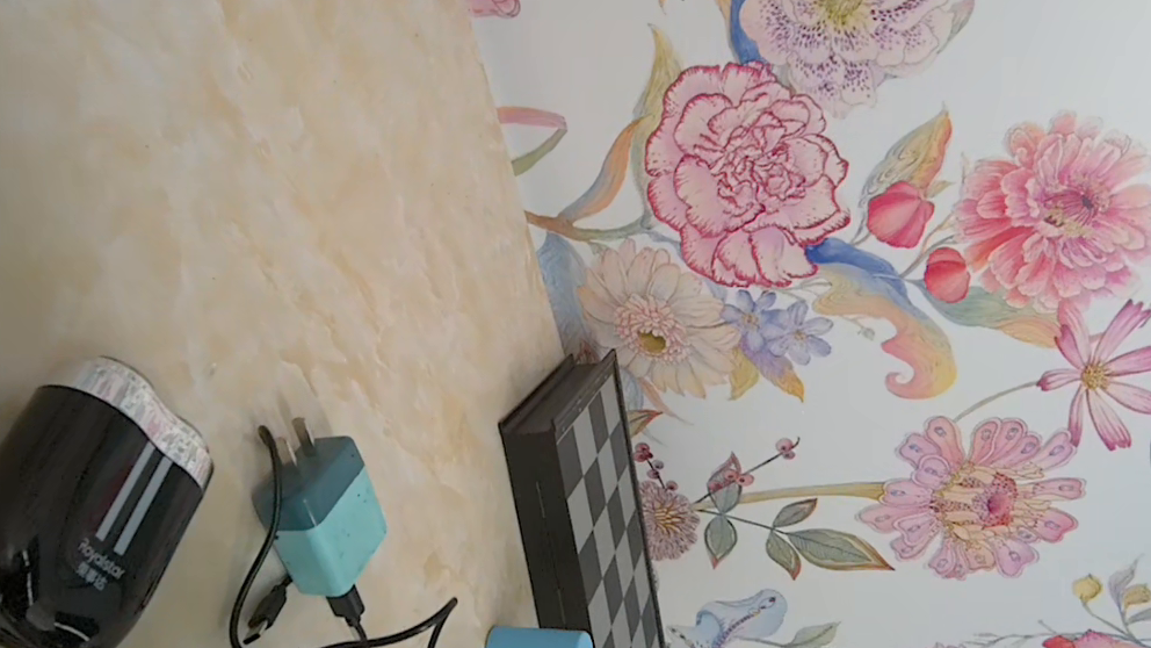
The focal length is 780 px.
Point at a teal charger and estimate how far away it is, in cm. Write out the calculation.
Position in the image: (333, 530)
Edge pixels: (295, 456), (356, 580)
Size in the image = √((356 - 295)² + (580 - 456)²) = 138 px
Real size ≈ 5.1 cm
Distance from the camera = focal length · real size / size in the image = 780 · 5.1 / 138 = 28.8 cm
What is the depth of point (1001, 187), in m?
0.494
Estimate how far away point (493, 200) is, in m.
0.531
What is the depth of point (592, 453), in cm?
54.9
